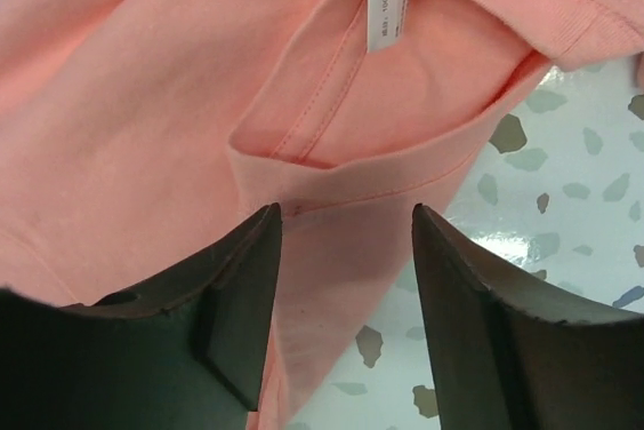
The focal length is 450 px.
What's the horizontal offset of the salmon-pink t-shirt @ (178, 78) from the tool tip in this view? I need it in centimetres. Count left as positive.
+5.9
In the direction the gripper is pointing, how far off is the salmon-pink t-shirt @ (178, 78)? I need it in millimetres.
42
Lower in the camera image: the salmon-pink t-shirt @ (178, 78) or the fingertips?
the fingertips
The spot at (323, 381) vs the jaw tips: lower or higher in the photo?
lower
